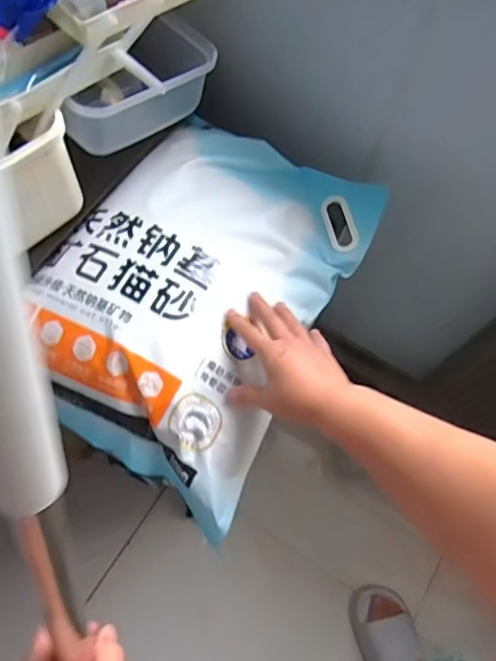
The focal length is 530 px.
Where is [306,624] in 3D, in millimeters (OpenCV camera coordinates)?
(146, 739, 1333)

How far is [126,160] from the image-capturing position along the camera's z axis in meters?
0.631

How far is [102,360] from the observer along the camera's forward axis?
20.44 inches

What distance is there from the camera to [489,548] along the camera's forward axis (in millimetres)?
305

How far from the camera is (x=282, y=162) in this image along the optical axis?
0.690 meters

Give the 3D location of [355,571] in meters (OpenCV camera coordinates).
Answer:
(0.258, 0.580, 1.273)

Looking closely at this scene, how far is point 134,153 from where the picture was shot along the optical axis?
0.636 m

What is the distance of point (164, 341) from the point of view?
52.6cm

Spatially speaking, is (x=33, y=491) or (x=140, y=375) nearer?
(x=33, y=491)

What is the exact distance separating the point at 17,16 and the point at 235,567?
4.351ft

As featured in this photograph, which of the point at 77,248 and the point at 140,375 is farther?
the point at 77,248

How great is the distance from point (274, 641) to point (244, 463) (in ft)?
3.519

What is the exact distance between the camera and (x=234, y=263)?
22.68 inches

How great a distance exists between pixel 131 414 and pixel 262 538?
0.972m

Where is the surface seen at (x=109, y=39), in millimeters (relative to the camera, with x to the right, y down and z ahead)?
(-124, -261, 475)

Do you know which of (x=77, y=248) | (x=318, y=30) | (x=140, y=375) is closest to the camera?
(x=140, y=375)

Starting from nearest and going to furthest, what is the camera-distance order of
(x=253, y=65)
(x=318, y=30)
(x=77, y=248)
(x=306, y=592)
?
(x=77, y=248), (x=318, y=30), (x=253, y=65), (x=306, y=592)

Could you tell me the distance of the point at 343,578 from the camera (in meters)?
1.281

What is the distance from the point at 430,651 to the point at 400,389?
1.789 feet

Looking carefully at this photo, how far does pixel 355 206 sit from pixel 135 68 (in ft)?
1.037

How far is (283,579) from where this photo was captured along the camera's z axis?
1354 millimetres

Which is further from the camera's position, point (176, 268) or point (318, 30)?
point (318, 30)

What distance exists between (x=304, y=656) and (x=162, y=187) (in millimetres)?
1244
